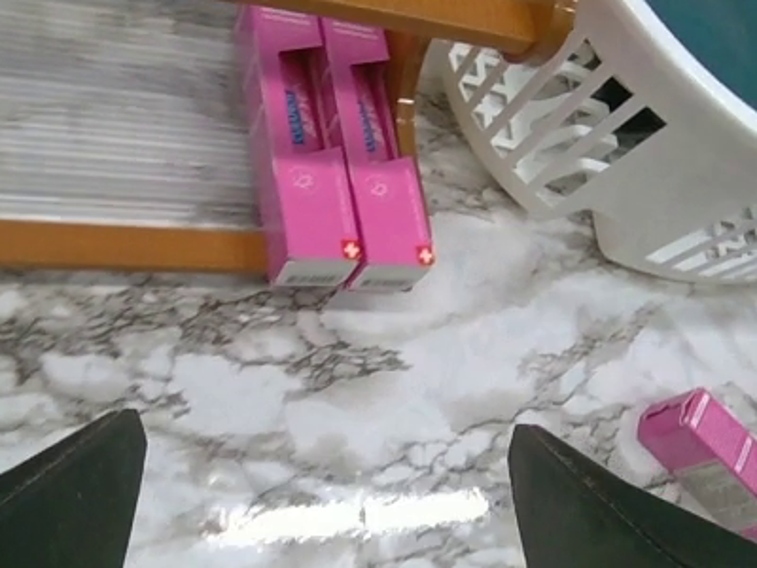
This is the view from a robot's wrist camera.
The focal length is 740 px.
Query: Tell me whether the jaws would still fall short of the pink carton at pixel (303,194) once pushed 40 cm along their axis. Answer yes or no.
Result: No
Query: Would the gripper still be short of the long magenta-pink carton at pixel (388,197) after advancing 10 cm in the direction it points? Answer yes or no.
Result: Yes
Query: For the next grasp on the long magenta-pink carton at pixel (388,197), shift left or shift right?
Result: Right
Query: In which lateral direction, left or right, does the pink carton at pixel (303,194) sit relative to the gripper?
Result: Left
